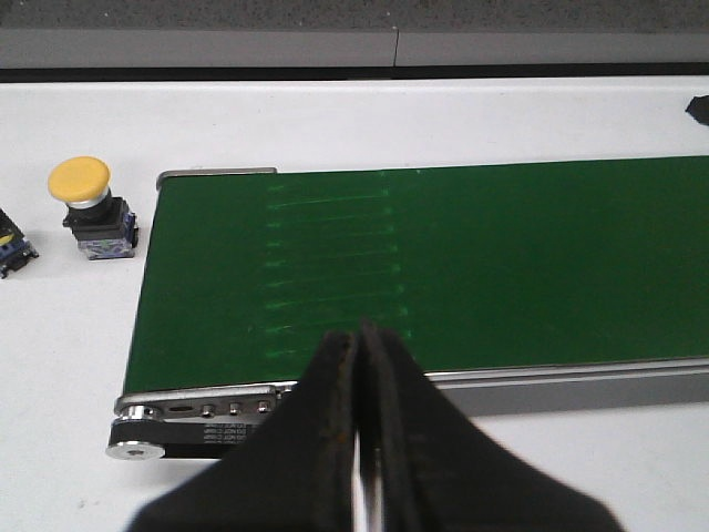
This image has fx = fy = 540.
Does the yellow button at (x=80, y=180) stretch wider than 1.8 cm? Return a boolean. True
